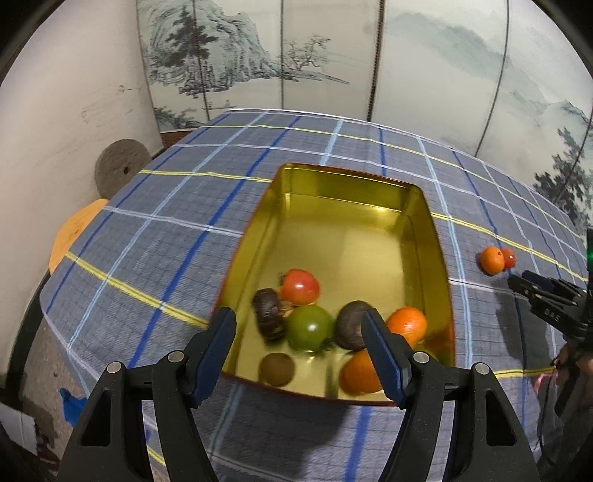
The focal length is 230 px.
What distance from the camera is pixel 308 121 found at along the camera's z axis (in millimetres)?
490

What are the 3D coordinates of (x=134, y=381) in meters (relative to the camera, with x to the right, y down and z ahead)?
(-0.061, 0.049, 0.058)

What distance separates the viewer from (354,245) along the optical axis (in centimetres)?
24.3

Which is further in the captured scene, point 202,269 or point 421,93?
point 421,93

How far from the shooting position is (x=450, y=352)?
124mm

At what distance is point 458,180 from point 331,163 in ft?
0.87

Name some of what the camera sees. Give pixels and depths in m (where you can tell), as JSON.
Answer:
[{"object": "green tomato", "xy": [309, 327], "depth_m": 0.156}, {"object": "small brown fruit", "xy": [276, 369], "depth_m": 0.143}, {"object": "orange stool", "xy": [74, 230]}, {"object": "red tomato", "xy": [300, 285], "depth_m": 0.181}, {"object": "stone disc", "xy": [121, 171], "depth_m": 1.078}, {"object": "gold tin", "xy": [425, 238], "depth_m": 0.216}]

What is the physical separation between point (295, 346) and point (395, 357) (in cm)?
10.0

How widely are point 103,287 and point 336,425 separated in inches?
11.27

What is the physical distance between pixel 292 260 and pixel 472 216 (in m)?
0.30

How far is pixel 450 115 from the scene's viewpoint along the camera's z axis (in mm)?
618

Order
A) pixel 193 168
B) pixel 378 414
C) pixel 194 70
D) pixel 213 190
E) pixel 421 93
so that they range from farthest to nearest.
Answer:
pixel 194 70 > pixel 421 93 > pixel 193 168 > pixel 213 190 > pixel 378 414

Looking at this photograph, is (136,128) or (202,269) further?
(136,128)

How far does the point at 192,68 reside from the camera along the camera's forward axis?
2.925 feet

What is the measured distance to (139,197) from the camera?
305mm

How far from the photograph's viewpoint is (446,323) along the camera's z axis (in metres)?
0.14

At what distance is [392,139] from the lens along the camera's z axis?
0.45 meters

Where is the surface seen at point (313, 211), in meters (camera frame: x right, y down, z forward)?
(0.020, -0.049, 0.275)
